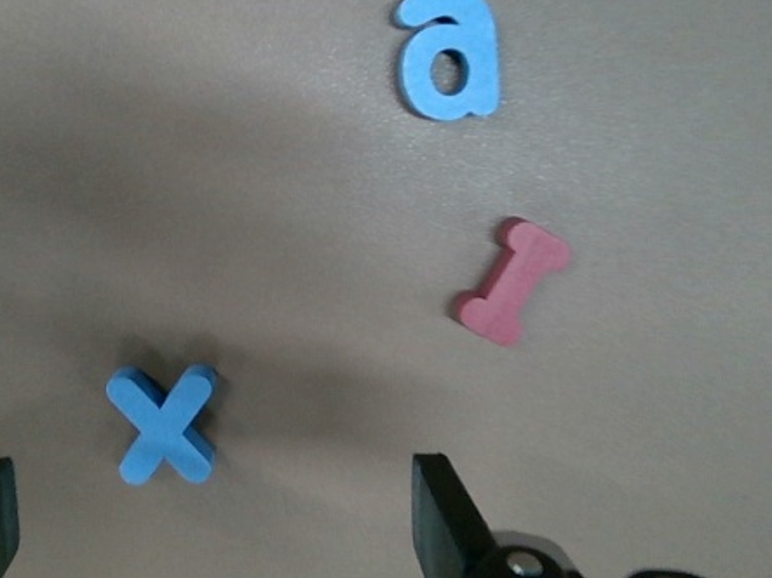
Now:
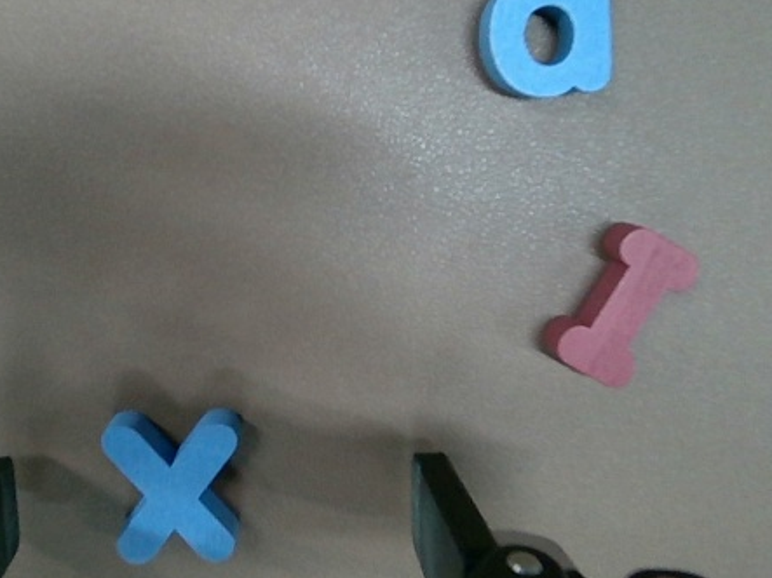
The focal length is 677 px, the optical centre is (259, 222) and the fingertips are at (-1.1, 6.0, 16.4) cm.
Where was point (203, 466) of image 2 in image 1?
[185, 409]
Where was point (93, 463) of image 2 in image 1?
[101, 406]
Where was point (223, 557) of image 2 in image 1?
[202, 478]
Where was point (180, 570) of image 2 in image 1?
[169, 488]
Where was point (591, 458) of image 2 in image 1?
[492, 402]
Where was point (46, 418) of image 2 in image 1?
[63, 371]
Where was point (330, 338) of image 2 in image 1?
[285, 306]
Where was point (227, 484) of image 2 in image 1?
[204, 422]
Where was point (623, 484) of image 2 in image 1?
[518, 423]
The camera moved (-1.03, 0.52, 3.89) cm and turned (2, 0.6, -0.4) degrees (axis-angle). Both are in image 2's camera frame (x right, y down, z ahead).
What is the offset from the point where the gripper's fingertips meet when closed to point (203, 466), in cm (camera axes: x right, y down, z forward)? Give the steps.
In image 1: (185, 409)
Lens distortion: small
Corrected for the turn = (185, 409) rotated by (-2, -0.6, 0.4) degrees = (176, 434)
Shift in y = 434 - 466 = -32 px
Pixels from centre = 434 - 222 = 212 px
Depth = (focal length * move down - pixels from centre * move ahead) / shift = (677 * 0.52 - 212 * 3.89) / (-32) = (352.04 - 824.68) / (-32) = -472.64 / (-32) = 14.8 cm
Right of the camera = (x - centre x) * depth / focal length = (203 - 259) * 14.8 / 677 = -1.2 cm
Down from the camera = (y - centre y) * depth / focal length = (466 - 222) * 14.8 / 677 = 5.3 cm
From the fingertips = (right, down, depth) - fingertips = (-1.2, 5.3, 14.8) - (-1.1, 6.0, 16.4) = (-0.1, -0.7, -1.6) cm
Between the fingers? yes
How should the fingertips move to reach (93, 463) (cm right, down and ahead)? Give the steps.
In image 1: (101, 406)
Lens distortion: small
Corrected for the turn = (101, 406) rotated by (-2, -0.6, 0.4) degrees = (90, 431)
Shift in y = 431 - 463 = -32 px
Pixels from centre = 431 - 222 = 209 px
Depth = (focal length * move down - pixels from centre * move ahead) / shift = (677 * 0.52 - 209 * 3.89) / (-32) = (352.04 - 813.01) / (-32) = -460.97 / (-32) = 14.4 cm
Right of the camera = (x - centre x) * depth / focal length = (93 - 259) * 14.4 / 677 = -3.5 cm
Down from the camera = (y - centre y) * depth / focal length = (463 - 222) * 14.4 / 677 = 5.1 cm
From the fingertips = (right, down, depth) - fingertips = (-3.5, 5.1, 14.4) - (-1.1, 6.0, 16.4) = (-2.4, -0.9, -2.0) cm
Between the fingers? maybe
